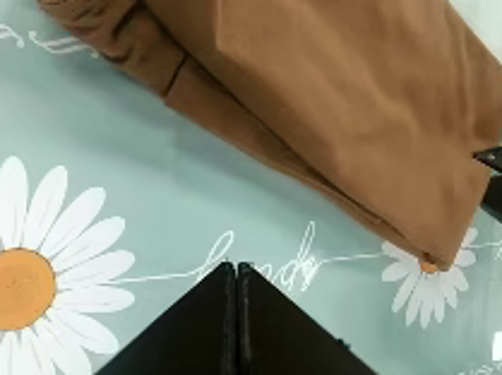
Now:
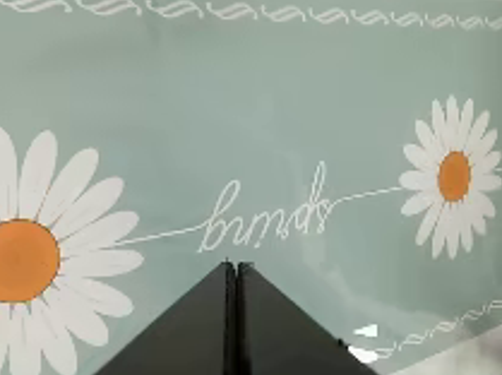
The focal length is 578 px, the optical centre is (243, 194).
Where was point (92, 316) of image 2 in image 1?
[78, 350]
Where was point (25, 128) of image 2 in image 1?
[40, 161]
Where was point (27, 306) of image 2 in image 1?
[17, 335]
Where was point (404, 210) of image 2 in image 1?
[384, 276]
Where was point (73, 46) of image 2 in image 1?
[95, 89]
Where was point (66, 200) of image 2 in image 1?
[69, 234]
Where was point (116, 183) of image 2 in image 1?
[118, 223]
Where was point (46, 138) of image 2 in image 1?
[59, 173]
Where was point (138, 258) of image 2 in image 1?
[129, 298]
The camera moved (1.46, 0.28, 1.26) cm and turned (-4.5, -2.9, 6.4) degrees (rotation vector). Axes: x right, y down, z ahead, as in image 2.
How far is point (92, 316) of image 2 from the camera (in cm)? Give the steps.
In image 1: (78, 350)
Lens distortion: small
Corrected for the turn = (78, 350) rotated by (4.5, 2.9, -6.4) degrees = (127, 316)
Disparity in x = 127 − 92 = 35 px
Pixels from centre = 127 − 243 = -116 px
Depth = (focal length × move right − pixels from centre × move ahead) / disparity = (578 × 1.46 − (-116) × 1.26) / 35 = (843.88 − (-146.16)) / 35 = 990.04 / 35 = 28.3 cm
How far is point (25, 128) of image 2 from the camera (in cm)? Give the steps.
In image 1: (40, 161)
Lens distortion: small
Corrected for the turn = (40, 161) rotated by (4.5, 2.9, -6.4) degrees = (66, 137)
Disparity in x = 66 − 25 = 41 px
Pixels from centre = 66 − 243 = -177 px
Depth = (focal length × move right − pixels from centre × move ahead) / disparity = (578 × 1.46 − (-177) × 1.26) / 41 = (843.88 − (-223.02)) / 41 = 1066.9 / 41 = 26.0 cm
